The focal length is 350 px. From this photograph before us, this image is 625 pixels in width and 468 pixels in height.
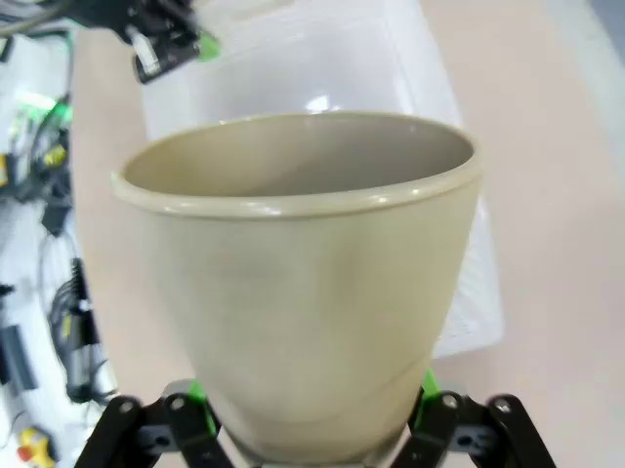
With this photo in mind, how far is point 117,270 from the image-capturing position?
13.56 inches

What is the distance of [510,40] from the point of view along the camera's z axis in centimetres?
27.3

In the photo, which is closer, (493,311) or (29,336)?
(493,311)

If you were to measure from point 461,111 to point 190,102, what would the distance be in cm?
26.2

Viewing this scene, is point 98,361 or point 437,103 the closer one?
point 437,103

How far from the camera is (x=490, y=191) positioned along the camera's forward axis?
282 millimetres

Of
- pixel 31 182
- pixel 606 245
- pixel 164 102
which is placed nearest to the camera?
pixel 606 245

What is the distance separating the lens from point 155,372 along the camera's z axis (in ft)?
1.11

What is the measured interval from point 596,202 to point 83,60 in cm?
62.0

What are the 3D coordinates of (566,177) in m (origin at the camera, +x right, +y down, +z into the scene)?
(0.235, -0.064, 0.268)

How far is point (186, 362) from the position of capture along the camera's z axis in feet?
1.09

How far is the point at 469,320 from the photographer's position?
0.941ft

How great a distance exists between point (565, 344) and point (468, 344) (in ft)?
0.34

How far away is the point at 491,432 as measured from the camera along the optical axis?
0.08 metres

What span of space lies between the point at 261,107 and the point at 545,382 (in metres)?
0.38

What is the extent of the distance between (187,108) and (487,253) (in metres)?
0.32

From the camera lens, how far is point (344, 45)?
11.88 inches

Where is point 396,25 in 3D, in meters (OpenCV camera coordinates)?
(0.081, -0.215, 0.293)

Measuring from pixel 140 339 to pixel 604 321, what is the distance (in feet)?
1.58

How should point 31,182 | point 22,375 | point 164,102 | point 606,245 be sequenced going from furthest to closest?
point 22,375 > point 31,182 > point 164,102 > point 606,245

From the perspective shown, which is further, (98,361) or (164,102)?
(98,361)

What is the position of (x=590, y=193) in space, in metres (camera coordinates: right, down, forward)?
(0.263, -0.051, 0.263)

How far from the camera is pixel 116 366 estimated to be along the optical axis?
0.35 metres
